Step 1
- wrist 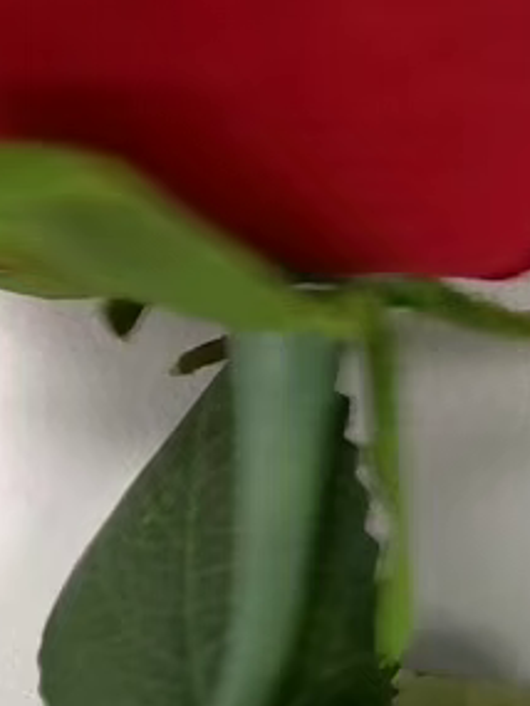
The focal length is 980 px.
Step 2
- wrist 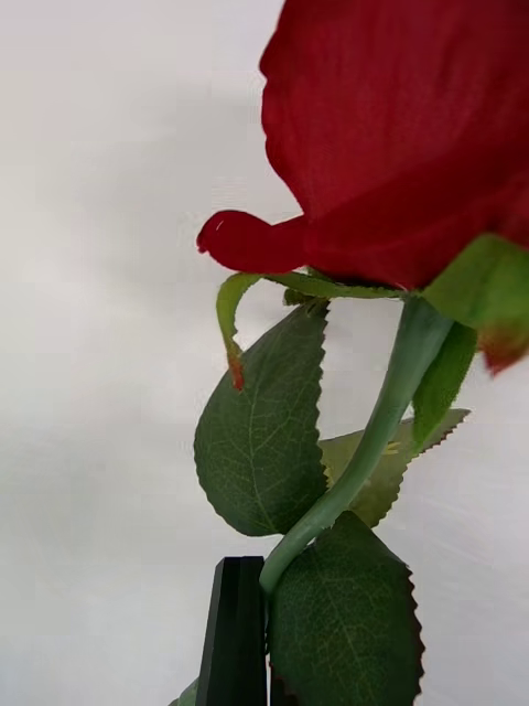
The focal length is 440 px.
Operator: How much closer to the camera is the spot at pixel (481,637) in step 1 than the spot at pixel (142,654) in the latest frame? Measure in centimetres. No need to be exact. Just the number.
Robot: 11
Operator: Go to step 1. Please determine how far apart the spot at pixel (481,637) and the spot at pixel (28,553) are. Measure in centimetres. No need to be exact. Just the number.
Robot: 5
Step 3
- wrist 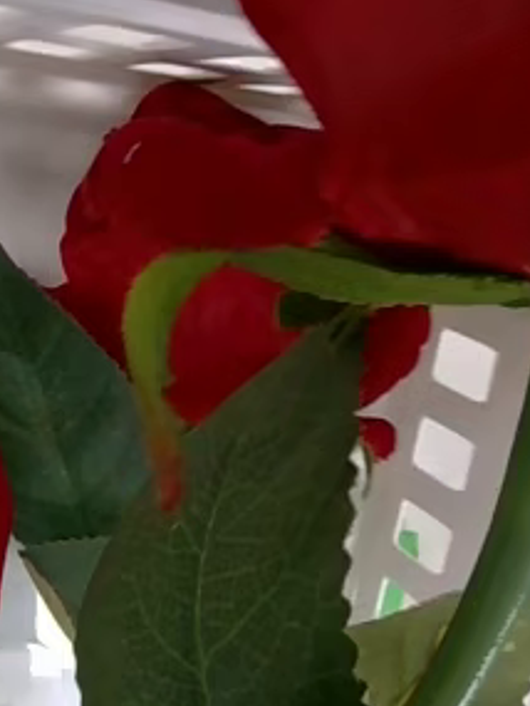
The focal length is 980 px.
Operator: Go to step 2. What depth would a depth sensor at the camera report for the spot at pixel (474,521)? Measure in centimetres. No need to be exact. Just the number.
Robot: 18
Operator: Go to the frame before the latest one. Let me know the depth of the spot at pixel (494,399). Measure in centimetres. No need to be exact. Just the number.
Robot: 16
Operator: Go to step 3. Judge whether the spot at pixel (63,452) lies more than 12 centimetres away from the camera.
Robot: yes
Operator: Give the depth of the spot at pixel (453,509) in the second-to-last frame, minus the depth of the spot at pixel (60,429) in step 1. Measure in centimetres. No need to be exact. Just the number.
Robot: 7
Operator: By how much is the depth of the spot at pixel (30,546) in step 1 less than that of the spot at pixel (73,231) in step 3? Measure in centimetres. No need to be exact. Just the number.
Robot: 10
